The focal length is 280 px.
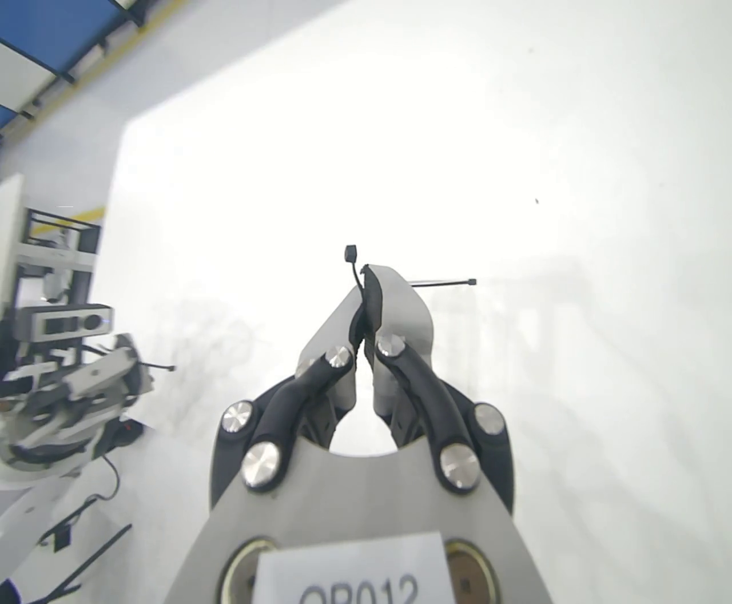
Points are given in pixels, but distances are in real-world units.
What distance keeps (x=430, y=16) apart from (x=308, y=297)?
32.1 cm

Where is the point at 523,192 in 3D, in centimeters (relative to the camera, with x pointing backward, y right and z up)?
(-21.2, 12.6, 7.9)

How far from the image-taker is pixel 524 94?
0.221 metres

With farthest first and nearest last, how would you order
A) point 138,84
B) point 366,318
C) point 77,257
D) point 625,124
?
point 138,84 → point 77,257 → point 625,124 → point 366,318

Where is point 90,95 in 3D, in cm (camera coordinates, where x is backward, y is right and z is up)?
(-229.6, -256.5, 175.4)

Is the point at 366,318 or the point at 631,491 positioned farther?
the point at 631,491

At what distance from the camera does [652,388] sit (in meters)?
0.165

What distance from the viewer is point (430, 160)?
0.251 m

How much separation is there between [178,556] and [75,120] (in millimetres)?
3660

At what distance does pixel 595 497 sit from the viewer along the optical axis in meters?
0.170

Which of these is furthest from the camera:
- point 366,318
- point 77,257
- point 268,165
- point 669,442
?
point 77,257

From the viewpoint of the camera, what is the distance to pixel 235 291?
0.344 meters

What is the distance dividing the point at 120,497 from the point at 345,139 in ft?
8.304

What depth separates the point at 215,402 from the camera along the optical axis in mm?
332

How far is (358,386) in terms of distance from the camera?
25.1cm

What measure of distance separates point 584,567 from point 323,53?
0.551 meters

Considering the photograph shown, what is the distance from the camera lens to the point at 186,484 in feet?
4.464

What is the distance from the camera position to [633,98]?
0.615ft

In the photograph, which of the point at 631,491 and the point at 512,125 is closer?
the point at 631,491

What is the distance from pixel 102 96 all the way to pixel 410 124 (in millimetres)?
3402

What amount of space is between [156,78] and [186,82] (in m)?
0.405

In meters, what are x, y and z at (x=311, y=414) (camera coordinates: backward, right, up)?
(-0.074, -0.017, -0.037)

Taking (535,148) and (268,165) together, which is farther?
(268,165)
